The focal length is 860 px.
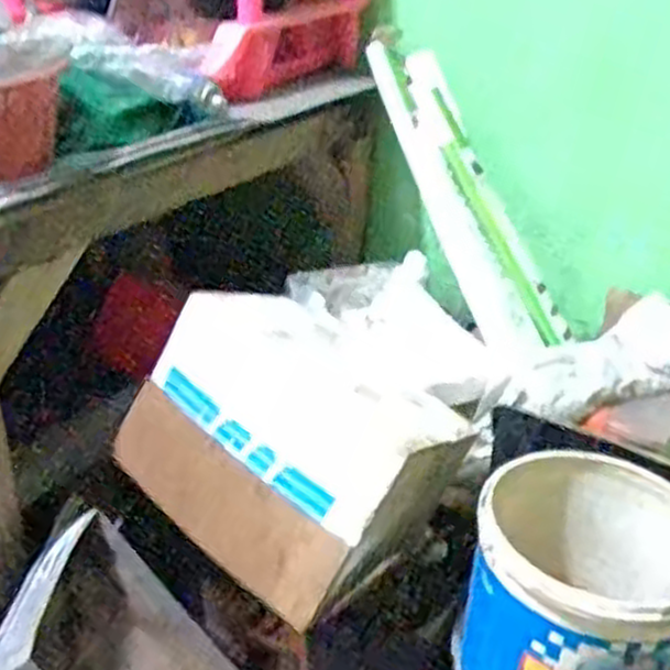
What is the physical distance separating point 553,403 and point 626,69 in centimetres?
40.9

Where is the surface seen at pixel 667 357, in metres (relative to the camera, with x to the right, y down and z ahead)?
(0.395, 0.024, 1.074)

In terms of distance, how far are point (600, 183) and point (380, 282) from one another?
1.055ft

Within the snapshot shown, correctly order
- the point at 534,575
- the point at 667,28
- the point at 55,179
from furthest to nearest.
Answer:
the point at 667,28, the point at 55,179, the point at 534,575

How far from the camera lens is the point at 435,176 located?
108.8 centimetres

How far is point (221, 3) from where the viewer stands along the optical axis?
3.390 feet

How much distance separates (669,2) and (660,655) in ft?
2.32

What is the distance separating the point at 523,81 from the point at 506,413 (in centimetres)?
46.6

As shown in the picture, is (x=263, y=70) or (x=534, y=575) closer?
(x=534, y=575)

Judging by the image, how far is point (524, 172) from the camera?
3.834 ft

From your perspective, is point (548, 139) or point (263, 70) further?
point (548, 139)

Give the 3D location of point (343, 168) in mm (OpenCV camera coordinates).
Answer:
(12, -227, 1169)

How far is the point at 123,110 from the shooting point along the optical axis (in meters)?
0.85

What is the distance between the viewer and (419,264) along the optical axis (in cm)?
119.0

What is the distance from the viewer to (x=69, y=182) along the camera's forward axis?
0.77 m

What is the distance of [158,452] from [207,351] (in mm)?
109

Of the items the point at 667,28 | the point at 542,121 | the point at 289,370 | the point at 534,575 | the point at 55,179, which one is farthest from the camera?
the point at 542,121

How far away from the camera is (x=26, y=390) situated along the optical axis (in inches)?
32.42

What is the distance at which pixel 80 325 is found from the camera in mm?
850

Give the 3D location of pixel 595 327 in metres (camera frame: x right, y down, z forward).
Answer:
(0.354, -0.013, 1.215)

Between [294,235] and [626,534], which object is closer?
[626,534]

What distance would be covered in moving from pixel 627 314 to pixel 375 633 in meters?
0.51

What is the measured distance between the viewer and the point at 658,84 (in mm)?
1041
